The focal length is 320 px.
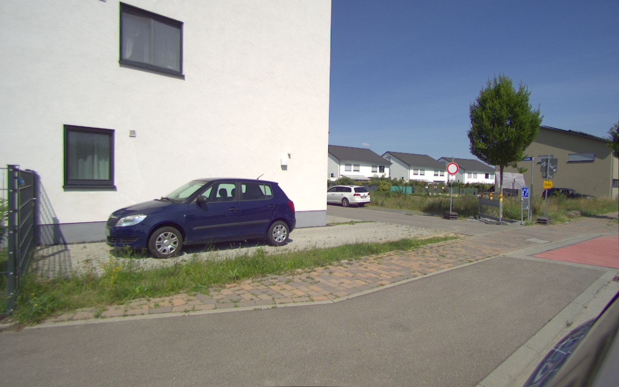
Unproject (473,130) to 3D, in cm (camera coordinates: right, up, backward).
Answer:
(797, 271, -1520)

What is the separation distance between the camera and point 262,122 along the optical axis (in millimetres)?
9792

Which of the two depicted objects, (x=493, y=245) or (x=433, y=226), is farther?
(x=433, y=226)

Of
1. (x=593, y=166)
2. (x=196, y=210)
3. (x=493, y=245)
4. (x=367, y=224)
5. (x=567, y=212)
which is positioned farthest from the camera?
(x=593, y=166)

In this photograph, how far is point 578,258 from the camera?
7190 millimetres

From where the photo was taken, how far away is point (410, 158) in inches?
2893

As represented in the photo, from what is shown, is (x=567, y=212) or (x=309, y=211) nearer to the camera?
(x=309, y=211)

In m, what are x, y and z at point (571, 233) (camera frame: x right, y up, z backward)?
(9.34, -1.49, -11.23)

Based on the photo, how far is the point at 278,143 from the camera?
33.4ft

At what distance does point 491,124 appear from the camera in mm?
14104

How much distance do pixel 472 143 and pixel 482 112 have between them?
4.87ft

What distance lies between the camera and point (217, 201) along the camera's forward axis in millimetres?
7706

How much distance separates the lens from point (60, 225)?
22.4 ft

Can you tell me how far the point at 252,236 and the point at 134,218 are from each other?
2320 mm

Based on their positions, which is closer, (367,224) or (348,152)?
(367,224)

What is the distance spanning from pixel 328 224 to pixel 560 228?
9.06 meters

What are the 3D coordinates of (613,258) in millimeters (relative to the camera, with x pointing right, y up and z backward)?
(7100, -1514, -7386)

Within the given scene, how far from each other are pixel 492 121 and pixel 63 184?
15861 millimetres

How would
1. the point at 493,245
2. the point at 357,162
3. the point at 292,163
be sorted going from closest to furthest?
the point at 493,245 → the point at 292,163 → the point at 357,162

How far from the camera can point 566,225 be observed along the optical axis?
521 inches

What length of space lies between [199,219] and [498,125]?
1376 cm

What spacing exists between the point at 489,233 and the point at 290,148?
6.93 m

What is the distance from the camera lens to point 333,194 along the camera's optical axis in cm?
2307
